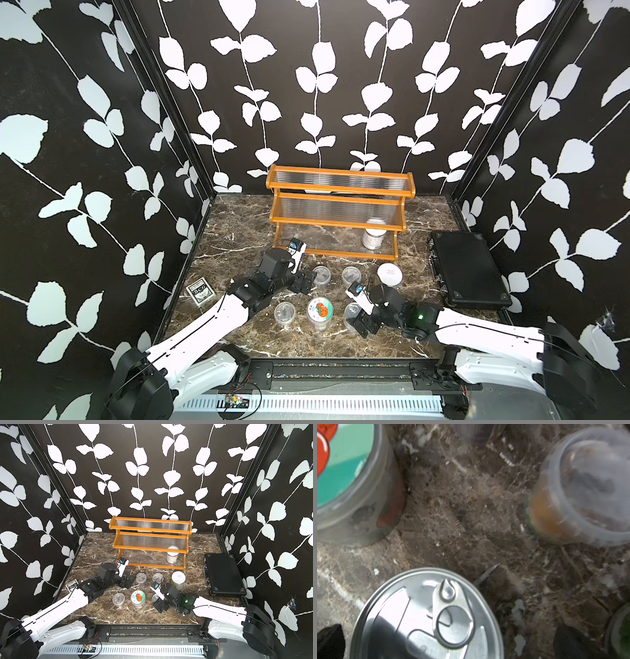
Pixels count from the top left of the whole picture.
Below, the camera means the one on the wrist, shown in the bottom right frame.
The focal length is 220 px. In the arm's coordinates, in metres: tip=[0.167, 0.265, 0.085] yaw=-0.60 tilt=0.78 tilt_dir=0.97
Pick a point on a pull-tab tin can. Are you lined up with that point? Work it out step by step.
Pull-tab tin can: at (427, 640)
Going straight down, the gripper lands at: (447, 630)
Error right in the picture ~ -0.009 m
Error up in the picture ~ -0.005 m
Picture right, in the arm's axes = (cos(yaw), sin(yaw)) = (cos(-0.60), sin(-0.60)) = (0.825, -0.565)
Picture up, in the arm's axes = (-sin(yaw), cos(yaw)) = (0.565, 0.825)
Move = error right * picture right + error up * picture up = -0.009 * (0.825, -0.565) + (-0.005) * (0.565, 0.825) = (-0.010, 0.001) m
Target = tip + move = (0.167, 0.265) + (-0.010, 0.001) = (0.157, 0.266) m
Length of the move = sqrt((-0.010)**2 + 0.001**2) = 0.010 m
Lined up (within 0.02 m)? 0.010 < 0.02, so yes
